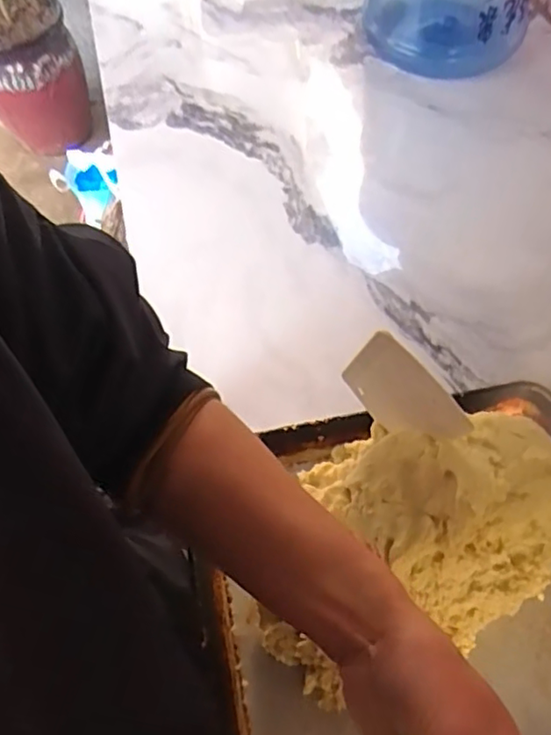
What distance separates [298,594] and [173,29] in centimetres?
111.6

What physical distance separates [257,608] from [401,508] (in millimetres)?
213

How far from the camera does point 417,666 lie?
0.831ft

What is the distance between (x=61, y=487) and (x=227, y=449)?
4.94 inches

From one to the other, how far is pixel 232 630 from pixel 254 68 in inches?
37.17

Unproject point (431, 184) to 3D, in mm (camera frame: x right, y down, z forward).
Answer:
(240, -255, 932)

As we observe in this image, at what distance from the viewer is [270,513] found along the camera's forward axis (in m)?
0.319

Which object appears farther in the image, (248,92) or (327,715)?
(248,92)

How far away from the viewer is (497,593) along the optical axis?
42.5cm

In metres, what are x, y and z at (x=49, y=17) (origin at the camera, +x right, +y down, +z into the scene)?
(-0.640, -0.994, 2.133)

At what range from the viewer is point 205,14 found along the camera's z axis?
48.96 inches

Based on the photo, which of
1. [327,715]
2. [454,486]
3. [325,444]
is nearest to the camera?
[454,486]

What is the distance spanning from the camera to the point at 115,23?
1.212 m

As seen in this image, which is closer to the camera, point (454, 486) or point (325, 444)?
point (454, 486)

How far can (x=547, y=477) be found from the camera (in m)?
0.405

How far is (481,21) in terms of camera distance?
99.2 centimetres

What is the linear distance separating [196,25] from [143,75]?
205 mm

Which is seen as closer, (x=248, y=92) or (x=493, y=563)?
(x=493, y=563)

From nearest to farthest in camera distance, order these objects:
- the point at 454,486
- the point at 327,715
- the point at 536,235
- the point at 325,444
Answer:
the point at 454,486 < the point at 327,715 < the point at 325,444 < the point at 536,235

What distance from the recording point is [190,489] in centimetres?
33.2

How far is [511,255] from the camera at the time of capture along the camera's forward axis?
2.659ft

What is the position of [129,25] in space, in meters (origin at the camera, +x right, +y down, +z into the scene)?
(-0.233, -0.559, 1.208)

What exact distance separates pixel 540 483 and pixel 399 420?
4.67 inches
